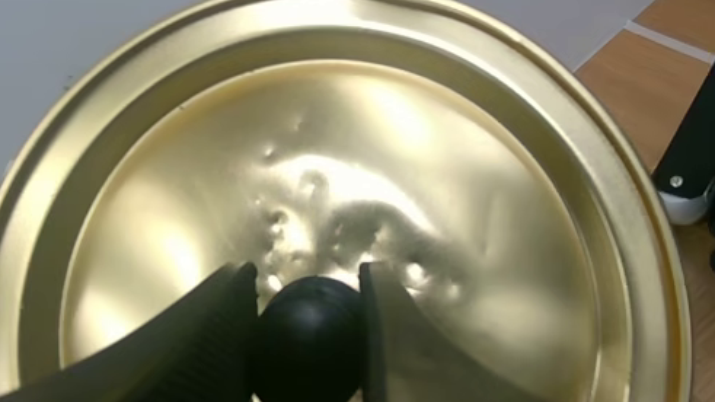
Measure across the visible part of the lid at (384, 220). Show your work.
Real size ~ 16.2 cm
Edge pixels: (8, 173), (676, 257)
Size in pixels = sqrt((676 - 8)**2 + (257 - 173)**2) = 673 px
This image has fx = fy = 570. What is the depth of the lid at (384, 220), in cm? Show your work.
Distance = focal length * real size / size in pixels = 570 * 16.2 / 673 = 13.7 cm
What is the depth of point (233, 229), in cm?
14.5
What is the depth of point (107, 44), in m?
0.33
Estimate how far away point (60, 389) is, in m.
0.07
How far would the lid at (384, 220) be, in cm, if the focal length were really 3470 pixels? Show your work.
Distance = focal length * real size / size in pixels = 3470 * 16.2 / 673 = 83.5 cm
